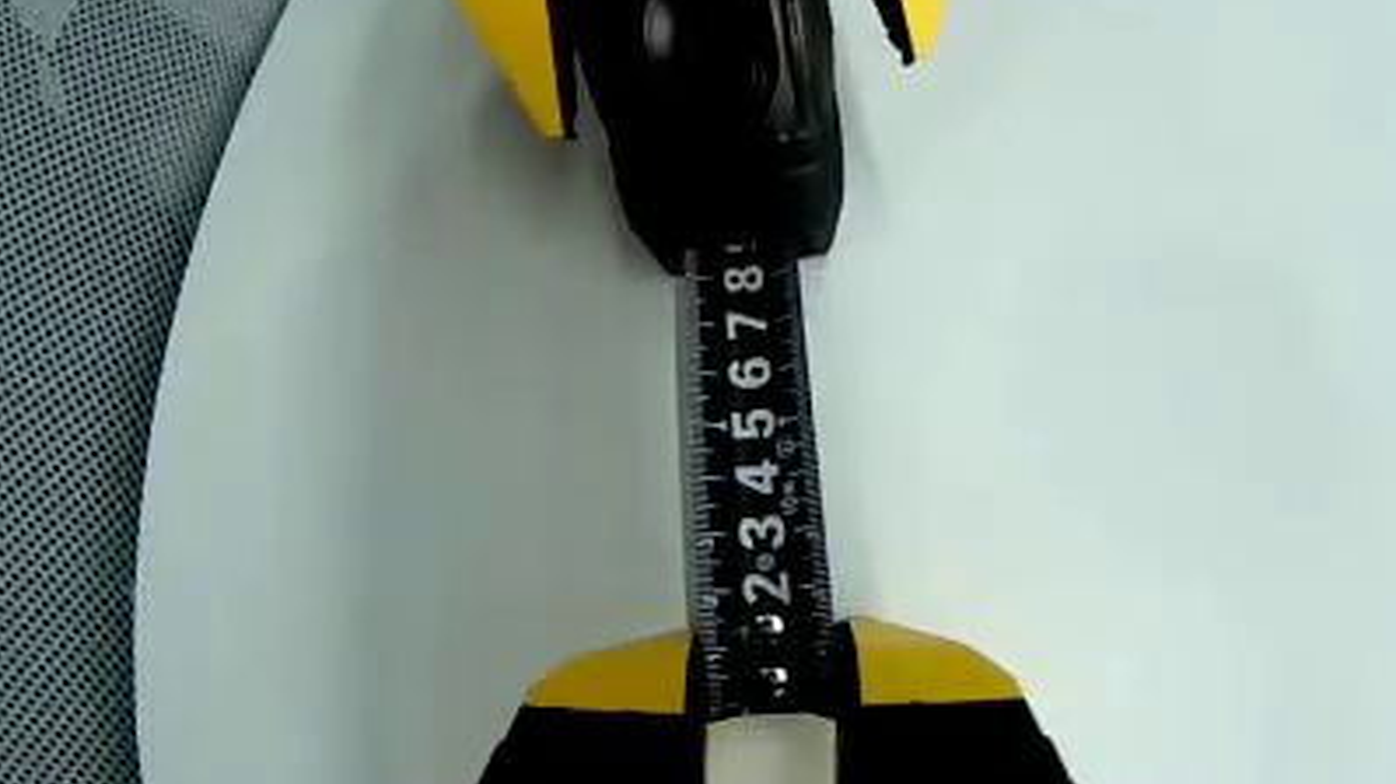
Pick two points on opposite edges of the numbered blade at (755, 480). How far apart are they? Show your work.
Actual span ~ 2.3 cm
Edges: (688, 487), (817, 475)
Span in pixels = sqrt((817 - 688)**2 + (487 - 475)**2) = 130 px
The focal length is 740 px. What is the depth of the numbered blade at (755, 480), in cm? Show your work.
Depth = focal length * actual span / span in pixels = 740 * 2.3 / 130 = 13.1 cm
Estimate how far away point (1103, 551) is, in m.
0.125
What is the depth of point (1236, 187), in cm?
15.7
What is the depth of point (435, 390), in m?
0.153
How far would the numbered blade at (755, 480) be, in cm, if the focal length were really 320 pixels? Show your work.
Depth = focal length * actual span / span in pixels = 320 * 2.3 / 130 = 5.7 cm
